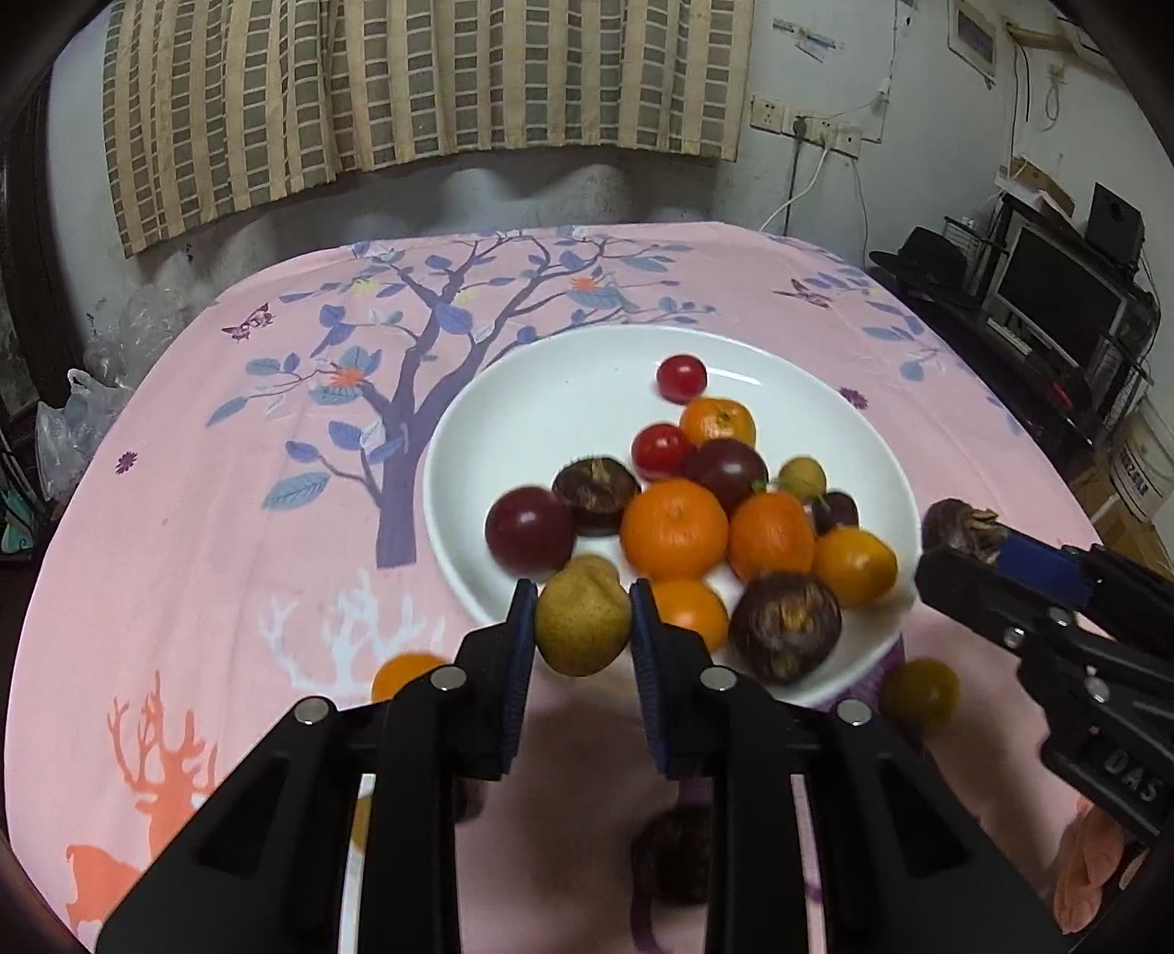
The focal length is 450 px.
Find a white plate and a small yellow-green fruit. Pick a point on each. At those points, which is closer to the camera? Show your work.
White plate: at (512, 411), depth ≈ 25.7 cm
Small yellow-green fruit: at (580, 634), depth ≈ 10.6 cm
Depths: 10.6 < 25.7
Closer: small yellow-green fruit
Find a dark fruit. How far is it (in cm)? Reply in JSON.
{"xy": [673, 860], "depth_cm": 10.7}
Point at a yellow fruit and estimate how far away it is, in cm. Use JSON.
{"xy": [919, 696], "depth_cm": 13.1}
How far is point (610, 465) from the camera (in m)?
0.216
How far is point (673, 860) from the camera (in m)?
0.107
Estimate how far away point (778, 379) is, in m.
0.281
